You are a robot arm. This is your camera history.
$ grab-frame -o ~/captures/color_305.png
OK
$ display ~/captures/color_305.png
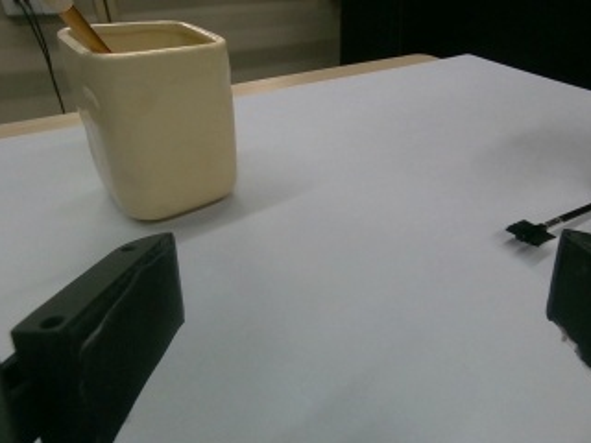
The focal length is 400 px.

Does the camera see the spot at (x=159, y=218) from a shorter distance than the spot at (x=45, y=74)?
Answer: yes
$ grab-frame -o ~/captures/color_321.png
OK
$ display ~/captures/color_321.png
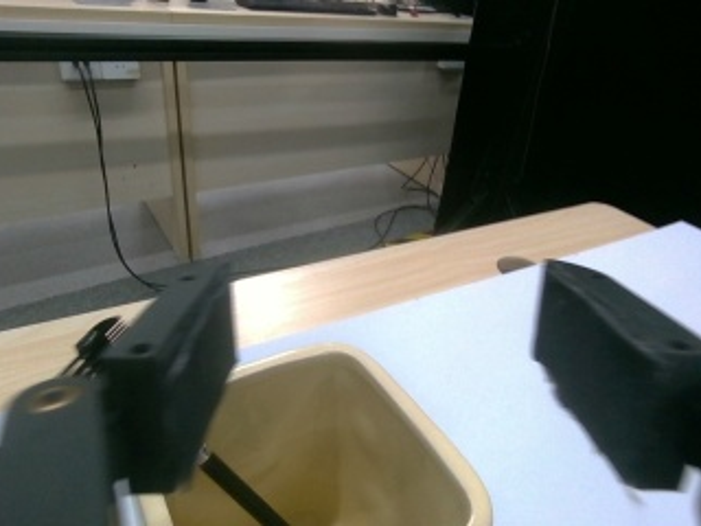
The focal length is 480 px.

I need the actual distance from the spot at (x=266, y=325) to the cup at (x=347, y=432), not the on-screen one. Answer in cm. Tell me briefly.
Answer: The distance is about 18.8 cm.
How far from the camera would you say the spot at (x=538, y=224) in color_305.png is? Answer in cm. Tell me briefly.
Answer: 27.4 cm or so.
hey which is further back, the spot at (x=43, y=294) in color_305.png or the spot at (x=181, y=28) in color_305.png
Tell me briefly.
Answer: It would be the spot at (x=181, y=28) in color_305.png.
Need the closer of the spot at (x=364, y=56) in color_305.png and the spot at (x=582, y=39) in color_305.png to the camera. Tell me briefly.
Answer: I'd say the spot at (x=582, y=39) in color_305.png.
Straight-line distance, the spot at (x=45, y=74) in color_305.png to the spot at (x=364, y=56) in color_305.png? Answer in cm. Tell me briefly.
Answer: About 106.6 cm apart.
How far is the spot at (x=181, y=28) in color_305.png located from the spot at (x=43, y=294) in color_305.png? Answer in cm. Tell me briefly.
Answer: About 19.1 cm.
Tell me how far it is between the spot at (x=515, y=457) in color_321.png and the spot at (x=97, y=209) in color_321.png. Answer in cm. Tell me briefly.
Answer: It comes to 126.3 cm.
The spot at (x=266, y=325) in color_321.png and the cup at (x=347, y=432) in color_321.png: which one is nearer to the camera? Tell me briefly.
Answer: The cup at (x=347, y=432) in color_321.png is in front.
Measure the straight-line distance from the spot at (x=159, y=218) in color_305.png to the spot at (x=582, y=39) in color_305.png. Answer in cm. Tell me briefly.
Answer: My estimate is 115.8 cm.
